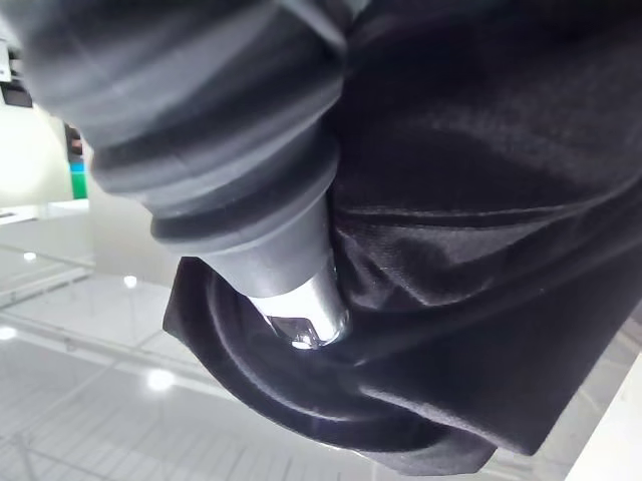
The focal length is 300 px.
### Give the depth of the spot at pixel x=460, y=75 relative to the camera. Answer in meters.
0.07

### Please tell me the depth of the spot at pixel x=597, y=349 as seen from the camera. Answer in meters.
0.10

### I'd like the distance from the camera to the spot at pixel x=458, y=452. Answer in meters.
0.12

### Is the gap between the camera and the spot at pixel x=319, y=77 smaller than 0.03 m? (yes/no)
No

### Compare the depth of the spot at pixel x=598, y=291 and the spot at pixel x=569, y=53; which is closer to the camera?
spot at pixel x=569, y=53

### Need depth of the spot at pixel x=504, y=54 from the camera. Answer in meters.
0.07

